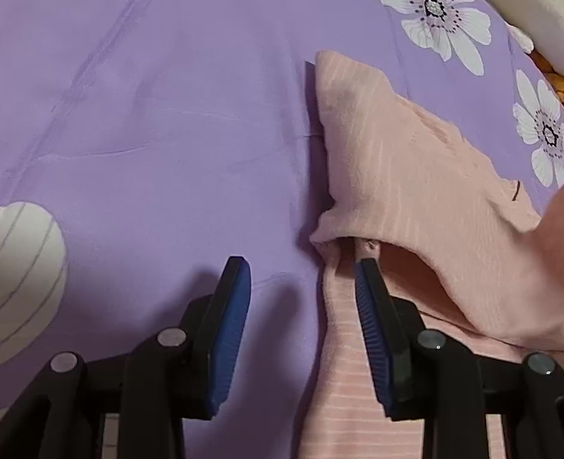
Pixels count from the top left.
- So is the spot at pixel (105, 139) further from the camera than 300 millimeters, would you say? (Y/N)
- N
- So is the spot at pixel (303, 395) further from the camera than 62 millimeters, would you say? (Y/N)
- Y
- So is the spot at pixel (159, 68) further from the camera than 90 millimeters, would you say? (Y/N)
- Y
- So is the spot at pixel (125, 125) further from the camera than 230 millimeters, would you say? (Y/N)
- N
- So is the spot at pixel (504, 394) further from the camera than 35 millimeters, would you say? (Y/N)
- Y
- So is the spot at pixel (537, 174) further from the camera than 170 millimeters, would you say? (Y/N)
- Y
